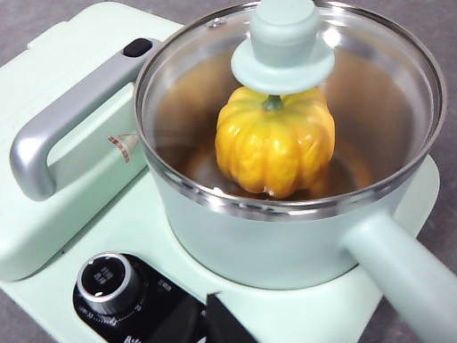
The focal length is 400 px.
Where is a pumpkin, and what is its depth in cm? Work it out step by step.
Position in the image: (274, 138)
Opposite edges: (215, 141), (333, 144)
Size in the image = sqrt((333 - 215)**2 + (144 - 141)**2) = 118 px
Actual size ~ 7.5 cm
Depth = focal length * actual size / size in the image = 400 * 7.5 / 118 = 25.4 cm
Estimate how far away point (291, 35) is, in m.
0.175
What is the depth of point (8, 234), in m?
0.249
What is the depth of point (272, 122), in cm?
25.1
